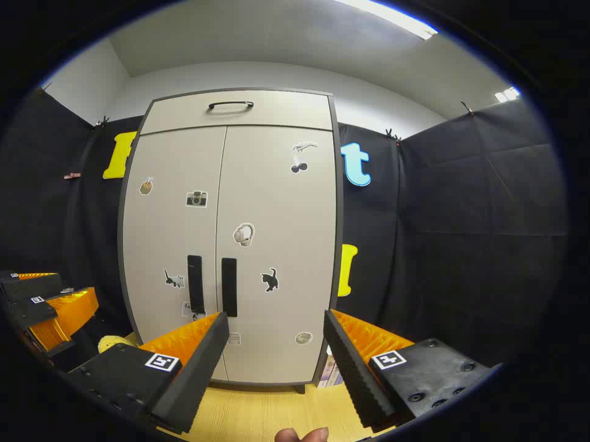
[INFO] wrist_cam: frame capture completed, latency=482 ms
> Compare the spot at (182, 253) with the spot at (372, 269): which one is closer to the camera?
spot at (182, 253)
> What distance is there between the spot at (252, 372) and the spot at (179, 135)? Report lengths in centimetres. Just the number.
73.9
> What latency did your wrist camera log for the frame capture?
The logged latency was 482 ms.
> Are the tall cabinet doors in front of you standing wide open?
No, both of the tall doors are closed.
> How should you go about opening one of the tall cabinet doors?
Grip its dark vertical handle firmly and pull it gently towards you, leaving room for the door to swing.
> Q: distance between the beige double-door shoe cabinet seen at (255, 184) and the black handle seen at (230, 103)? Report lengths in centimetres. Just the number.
27.3
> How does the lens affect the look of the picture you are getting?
It gives a wide, curved fisheye view with dark, rounded corners.
